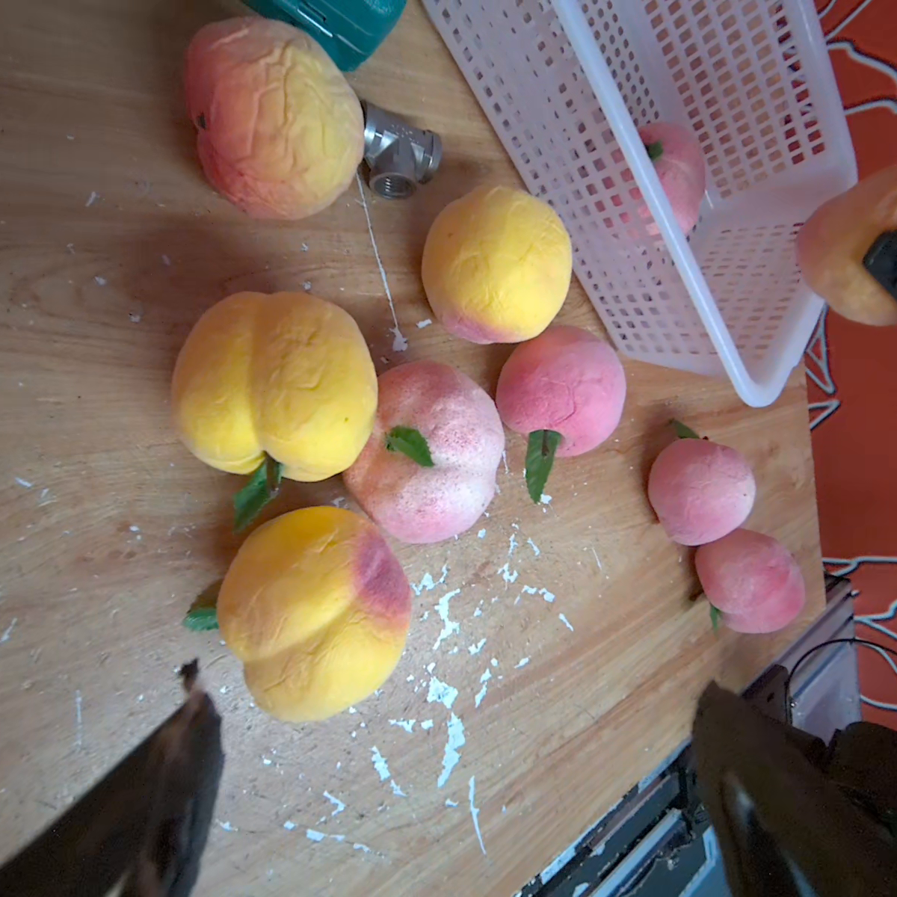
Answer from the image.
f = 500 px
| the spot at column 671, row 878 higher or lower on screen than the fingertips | Lower. |
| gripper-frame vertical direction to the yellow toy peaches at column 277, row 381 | Up. |
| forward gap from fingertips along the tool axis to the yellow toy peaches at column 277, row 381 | 10.3 cm. |
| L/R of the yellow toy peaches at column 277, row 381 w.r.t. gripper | Left. |
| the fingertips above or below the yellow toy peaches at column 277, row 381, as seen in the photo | Below. |
